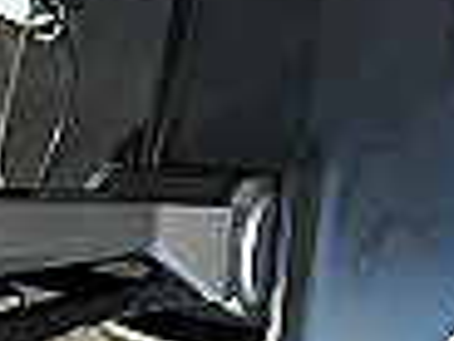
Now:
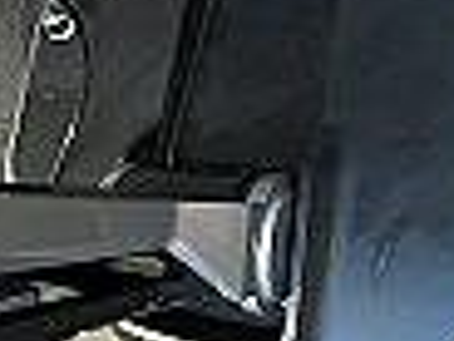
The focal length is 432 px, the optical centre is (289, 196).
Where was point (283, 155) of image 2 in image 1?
[269, 156]
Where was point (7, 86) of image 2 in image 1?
out of view
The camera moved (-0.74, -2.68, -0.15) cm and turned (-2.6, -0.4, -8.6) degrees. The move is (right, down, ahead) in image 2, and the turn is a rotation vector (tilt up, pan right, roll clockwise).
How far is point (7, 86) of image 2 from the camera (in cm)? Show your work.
Same point in image 1: out of view, so can't triangulate
Estimated depth ≈ 97.4 cm
